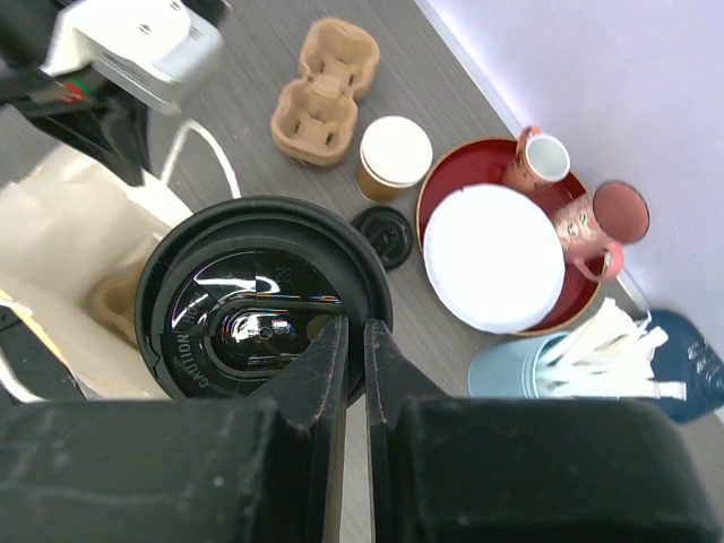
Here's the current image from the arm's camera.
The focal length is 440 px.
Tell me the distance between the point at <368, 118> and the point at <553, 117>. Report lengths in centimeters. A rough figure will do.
29
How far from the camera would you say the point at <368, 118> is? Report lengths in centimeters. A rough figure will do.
66
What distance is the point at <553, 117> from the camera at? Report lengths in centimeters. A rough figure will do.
68
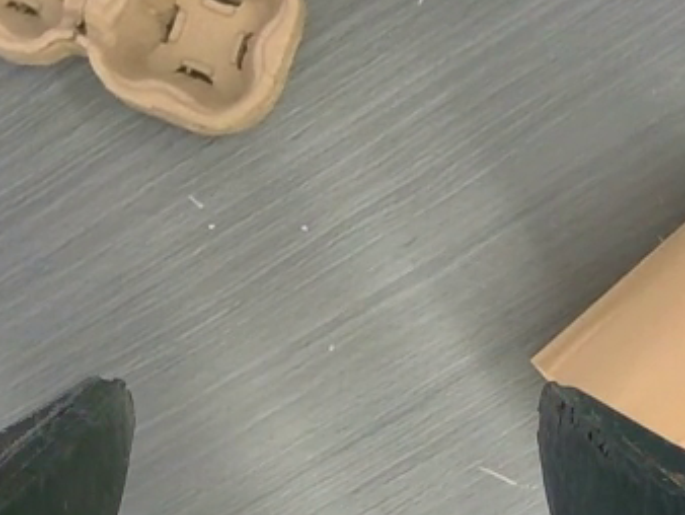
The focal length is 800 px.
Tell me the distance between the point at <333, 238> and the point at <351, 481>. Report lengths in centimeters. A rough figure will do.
15
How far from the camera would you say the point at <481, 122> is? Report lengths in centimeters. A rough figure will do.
47
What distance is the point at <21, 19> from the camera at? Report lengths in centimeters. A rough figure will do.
45
